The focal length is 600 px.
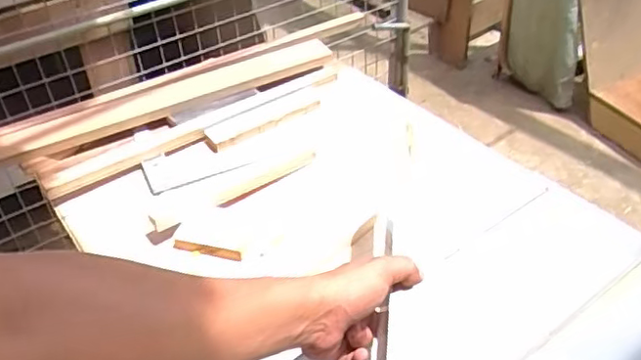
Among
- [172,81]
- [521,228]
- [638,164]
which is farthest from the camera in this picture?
[638,164]

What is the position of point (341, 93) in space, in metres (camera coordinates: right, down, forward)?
(0.037, -0.151, 1.047)

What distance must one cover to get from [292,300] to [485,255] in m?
0.366

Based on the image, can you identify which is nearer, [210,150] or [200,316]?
[200,316]

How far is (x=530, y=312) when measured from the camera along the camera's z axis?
2.249ft

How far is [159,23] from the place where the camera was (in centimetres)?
151.0

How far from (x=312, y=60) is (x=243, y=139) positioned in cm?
22.2

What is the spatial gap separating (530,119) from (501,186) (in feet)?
6.158

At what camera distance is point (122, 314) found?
37.2 centimetres

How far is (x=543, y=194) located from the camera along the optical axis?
83.2cm

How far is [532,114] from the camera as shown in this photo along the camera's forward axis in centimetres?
261.9

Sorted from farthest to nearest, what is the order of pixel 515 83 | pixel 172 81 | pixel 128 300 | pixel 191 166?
pixel 515 83 > pixel 172 81 > pixel 191 166 > pixel 128 300

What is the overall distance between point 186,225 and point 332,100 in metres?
0.370

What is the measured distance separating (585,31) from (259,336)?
2399mm

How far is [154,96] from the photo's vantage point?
1.047 metres

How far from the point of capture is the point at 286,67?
1.080 m

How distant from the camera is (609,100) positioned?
8.100 feet

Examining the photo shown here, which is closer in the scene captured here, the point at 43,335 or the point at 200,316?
the point at 43,335

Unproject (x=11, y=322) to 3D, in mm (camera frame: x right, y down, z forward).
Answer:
(-165, 76, 320)

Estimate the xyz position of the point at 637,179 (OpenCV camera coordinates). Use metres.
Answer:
(1.196, -0.002, 2.269)

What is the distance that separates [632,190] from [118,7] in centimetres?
186.4

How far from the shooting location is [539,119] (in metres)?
2.578

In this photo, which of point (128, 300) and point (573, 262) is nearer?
point (128, 300)
